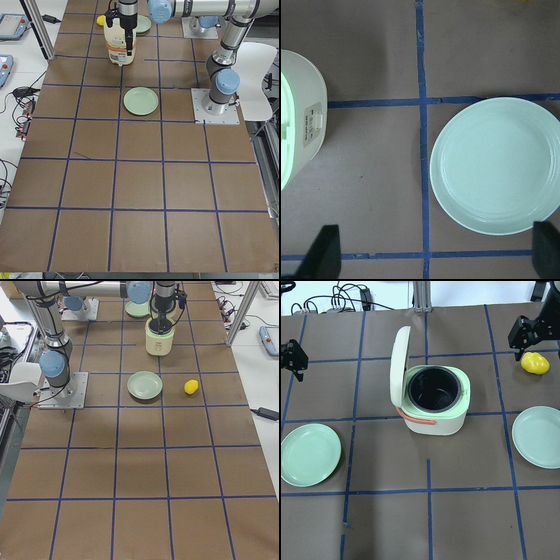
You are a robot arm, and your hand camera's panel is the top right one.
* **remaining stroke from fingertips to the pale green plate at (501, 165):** 295 millimetres
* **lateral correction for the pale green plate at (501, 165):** right
